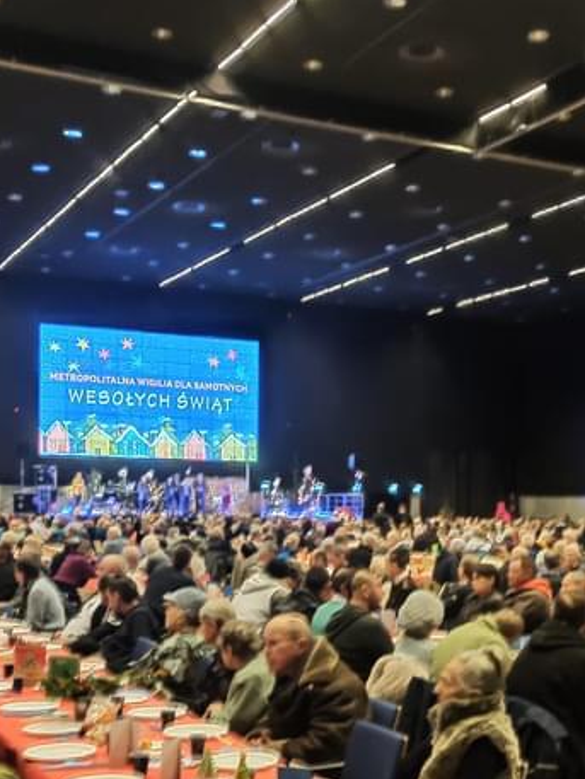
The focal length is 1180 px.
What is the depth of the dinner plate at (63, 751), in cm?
404.7
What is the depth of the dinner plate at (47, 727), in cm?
448.0
